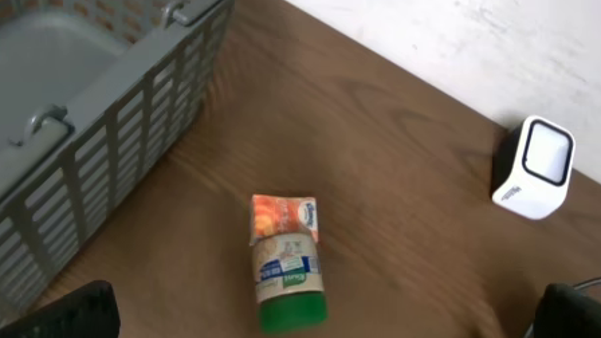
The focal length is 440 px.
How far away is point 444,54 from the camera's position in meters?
0.654

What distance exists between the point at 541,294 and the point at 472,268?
4.13 inches

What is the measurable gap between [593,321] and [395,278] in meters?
0.461

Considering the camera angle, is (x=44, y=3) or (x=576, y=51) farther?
(x=576, y=51)

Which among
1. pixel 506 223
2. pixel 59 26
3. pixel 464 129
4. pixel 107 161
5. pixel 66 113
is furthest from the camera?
pixel 464 129

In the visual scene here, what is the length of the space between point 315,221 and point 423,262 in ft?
0.505

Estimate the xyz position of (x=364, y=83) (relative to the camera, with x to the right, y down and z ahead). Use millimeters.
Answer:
(98, -130, 660)

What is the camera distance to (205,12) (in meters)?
0.262

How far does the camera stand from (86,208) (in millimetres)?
338

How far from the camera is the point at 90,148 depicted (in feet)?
0.899

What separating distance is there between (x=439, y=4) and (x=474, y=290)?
1.281ft

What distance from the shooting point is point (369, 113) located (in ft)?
2.081

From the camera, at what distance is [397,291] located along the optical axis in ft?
1.685

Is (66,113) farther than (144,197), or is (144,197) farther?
(144,197)

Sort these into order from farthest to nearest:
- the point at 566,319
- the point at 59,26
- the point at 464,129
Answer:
the point at 464,129 > the point at 59,26 > the point at 566,319

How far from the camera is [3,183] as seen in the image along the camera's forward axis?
180 millimetres

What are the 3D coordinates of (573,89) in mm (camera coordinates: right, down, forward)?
(397, -116, 605)

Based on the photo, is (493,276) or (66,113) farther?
(493,276)

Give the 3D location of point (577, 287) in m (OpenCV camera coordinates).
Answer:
(0.386, 0.165, 0.588)

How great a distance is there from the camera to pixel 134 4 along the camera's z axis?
1.548ft

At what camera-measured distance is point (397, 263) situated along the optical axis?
0.531 m

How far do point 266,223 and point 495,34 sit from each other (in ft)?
1.371

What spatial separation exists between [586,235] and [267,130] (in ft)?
1.660
